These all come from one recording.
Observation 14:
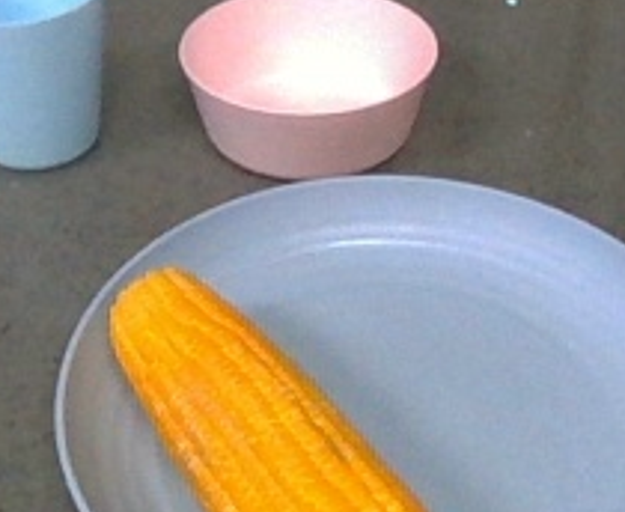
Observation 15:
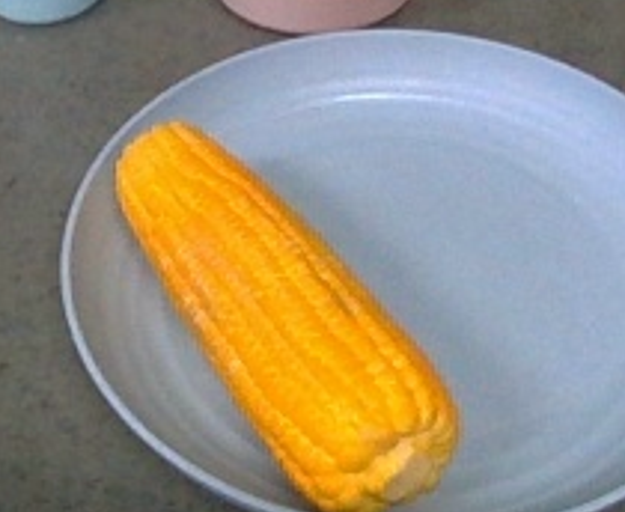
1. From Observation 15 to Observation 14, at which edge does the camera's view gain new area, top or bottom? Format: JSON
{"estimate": "top"}
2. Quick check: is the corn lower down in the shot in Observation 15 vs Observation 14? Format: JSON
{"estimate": "no"}
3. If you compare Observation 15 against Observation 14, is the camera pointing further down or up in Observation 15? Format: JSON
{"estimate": "down"}
